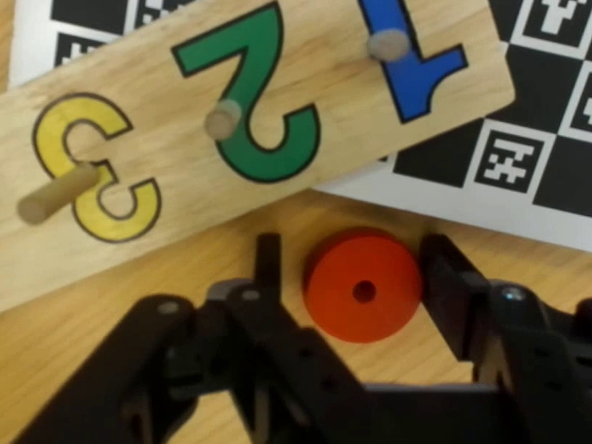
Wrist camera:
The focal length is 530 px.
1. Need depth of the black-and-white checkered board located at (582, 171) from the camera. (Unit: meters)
roughly 0.145 m
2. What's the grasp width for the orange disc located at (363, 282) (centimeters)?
roughly 3.6 cm
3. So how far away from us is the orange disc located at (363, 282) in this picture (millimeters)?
roughly 166 mm
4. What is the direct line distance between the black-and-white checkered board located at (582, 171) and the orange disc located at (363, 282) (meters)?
roughly 0.069 m
